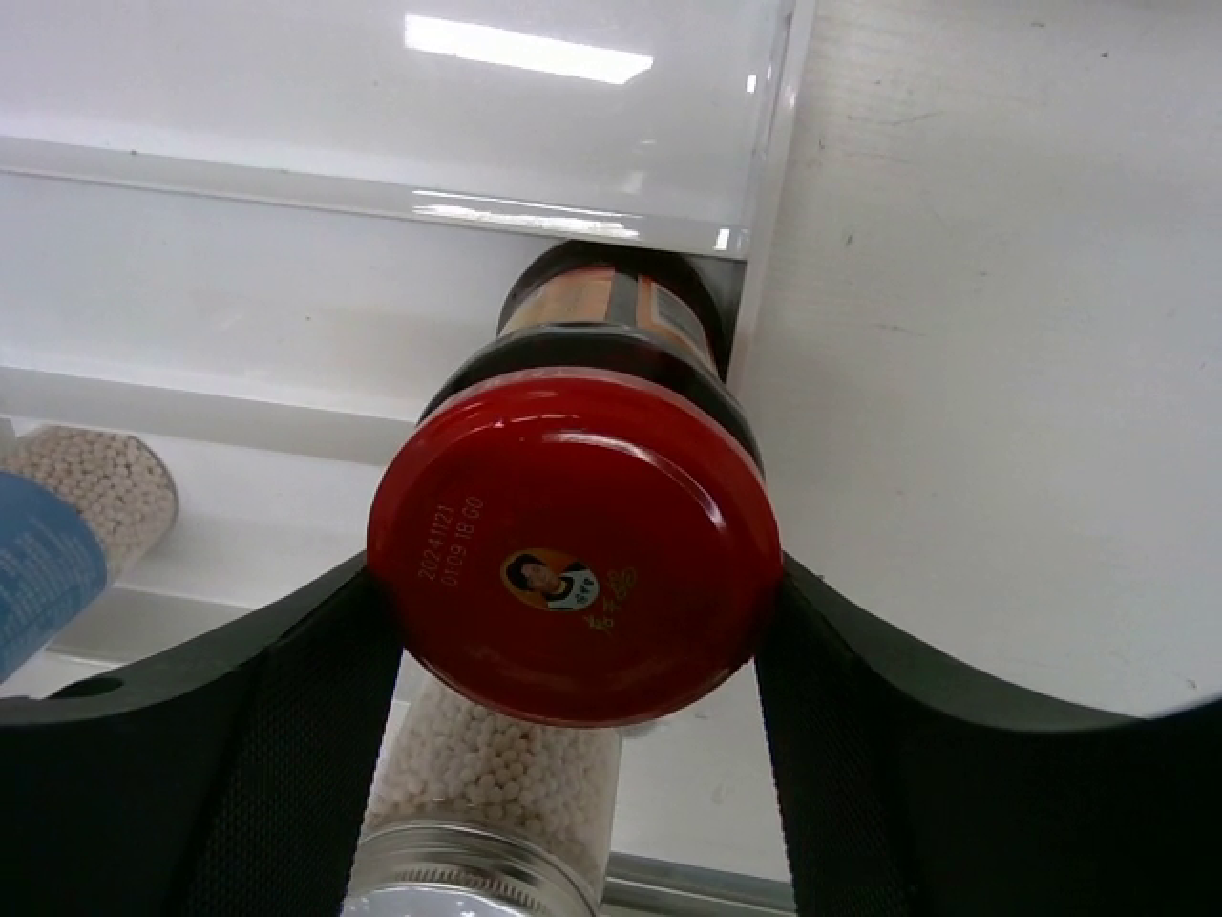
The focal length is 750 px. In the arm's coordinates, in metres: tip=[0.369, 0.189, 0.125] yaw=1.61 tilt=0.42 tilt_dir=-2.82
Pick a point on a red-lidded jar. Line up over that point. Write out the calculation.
Red-lidded jar: at (575, 543)
Where the gripper would land: (579, 553)
Gap right in the image ≈ 0.005 m
Gap up in the image ≈ 0.020 m
Image right, in the arm's axes = (cos(yaw), sin(yaw)) = (cos(1.61), sin(1.61)) = (-0.039, 0.999)
Image up, in the arm's axes = (-sin(yaw), cos(yaw)) = (-0.999, -0.039)
Move = gap right × image right + gap up × image up = 0.005 × (-0.039, 0.999) + 0.020 × (-0.999, -0.039) = (-0.020, 0.004) m
Goal = tip + move = (0.369, 0.189) + (-0.020, 0.004) = (0.349, 0.193) m
Length of the move = √((-0.020)² + 0.004²) = 0.02040 m
Lined up before moving (within 0.02 m)? 0.02040 ≥ 0.02, so no
